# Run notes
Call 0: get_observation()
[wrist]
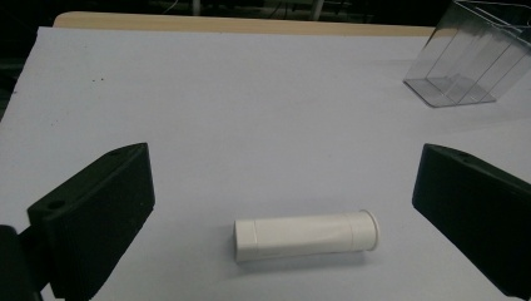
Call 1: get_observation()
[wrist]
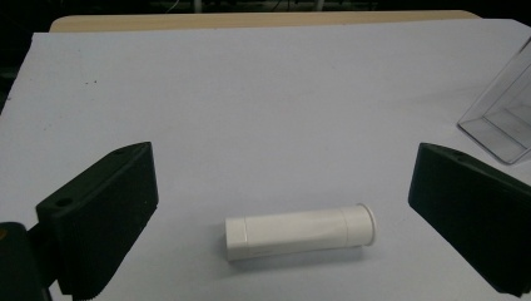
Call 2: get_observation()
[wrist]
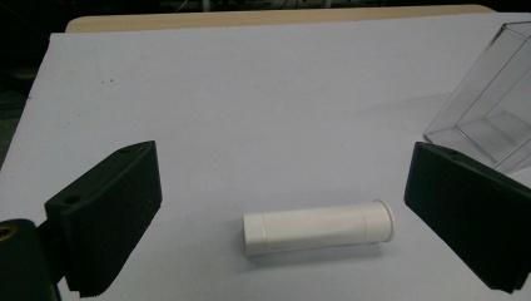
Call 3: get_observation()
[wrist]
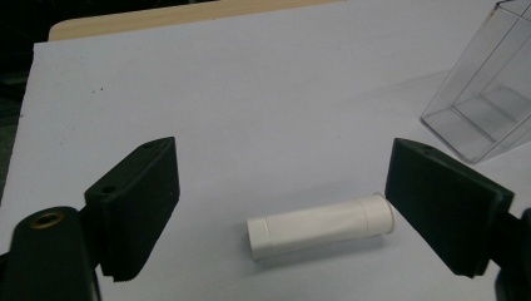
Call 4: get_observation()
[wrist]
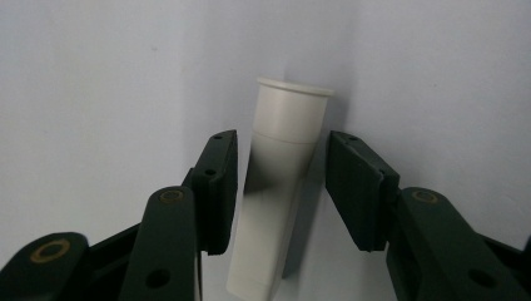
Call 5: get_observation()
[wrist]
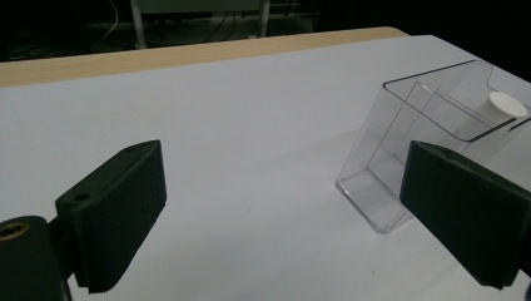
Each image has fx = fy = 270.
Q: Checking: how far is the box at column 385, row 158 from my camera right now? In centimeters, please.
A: 20.3
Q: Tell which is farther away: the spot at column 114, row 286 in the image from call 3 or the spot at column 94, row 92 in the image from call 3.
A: spot at column 94, row 92 in the image from call 3
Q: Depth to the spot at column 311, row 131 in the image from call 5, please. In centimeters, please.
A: 29.5
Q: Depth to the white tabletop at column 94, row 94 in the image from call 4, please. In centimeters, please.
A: 15.4
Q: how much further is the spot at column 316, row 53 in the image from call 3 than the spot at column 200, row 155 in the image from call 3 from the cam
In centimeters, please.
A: 9.8
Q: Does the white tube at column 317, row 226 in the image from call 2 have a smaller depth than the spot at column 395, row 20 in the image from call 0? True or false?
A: true
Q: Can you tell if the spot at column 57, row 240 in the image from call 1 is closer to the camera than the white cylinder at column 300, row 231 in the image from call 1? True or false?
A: true
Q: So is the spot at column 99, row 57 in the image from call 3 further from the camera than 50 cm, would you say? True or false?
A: false
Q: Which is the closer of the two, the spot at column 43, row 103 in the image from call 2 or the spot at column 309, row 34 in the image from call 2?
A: spot at column 43, row 103 in the image from call 2
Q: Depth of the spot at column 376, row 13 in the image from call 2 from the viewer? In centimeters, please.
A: 49.2
